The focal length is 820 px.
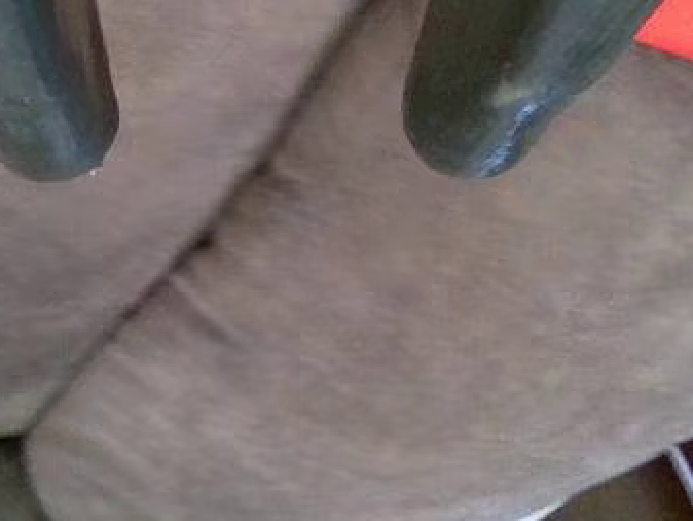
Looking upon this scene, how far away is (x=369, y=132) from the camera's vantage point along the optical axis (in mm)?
345

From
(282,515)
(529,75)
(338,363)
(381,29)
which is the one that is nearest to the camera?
(529,75)

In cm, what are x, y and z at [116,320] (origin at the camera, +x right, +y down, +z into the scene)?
(-14.2, 3.8, 49.6)

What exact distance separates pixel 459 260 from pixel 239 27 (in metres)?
0.134

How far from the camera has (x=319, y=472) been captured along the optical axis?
1.487 ft

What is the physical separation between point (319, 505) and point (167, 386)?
11.0 cm

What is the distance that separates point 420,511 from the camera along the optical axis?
473 mm

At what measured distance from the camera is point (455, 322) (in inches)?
14.32

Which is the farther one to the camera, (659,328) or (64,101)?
(659,328)

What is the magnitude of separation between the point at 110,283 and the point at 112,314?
3.9cm

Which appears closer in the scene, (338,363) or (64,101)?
(64,101)

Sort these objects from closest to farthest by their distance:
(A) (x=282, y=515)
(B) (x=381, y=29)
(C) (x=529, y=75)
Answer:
(C) (x=529, y=75) → (B) (x=381, y=29) → (A) (x=282, y=515)

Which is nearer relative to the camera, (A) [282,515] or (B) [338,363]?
(B) [338,363]

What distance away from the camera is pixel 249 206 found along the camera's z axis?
1.329 ft

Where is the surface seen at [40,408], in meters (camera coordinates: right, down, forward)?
(-0.224, 0.109, 0.583)

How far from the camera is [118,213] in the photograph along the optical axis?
400 mm

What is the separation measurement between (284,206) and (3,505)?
0.367 m

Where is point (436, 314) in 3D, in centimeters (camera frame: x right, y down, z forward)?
(3.8, 2.3, 36.3)

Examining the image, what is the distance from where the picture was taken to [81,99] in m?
0.082

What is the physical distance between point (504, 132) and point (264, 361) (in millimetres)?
345

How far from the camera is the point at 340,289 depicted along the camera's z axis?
37.6cm

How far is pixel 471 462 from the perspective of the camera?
42.9 centimetres

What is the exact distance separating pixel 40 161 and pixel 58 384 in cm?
49.6
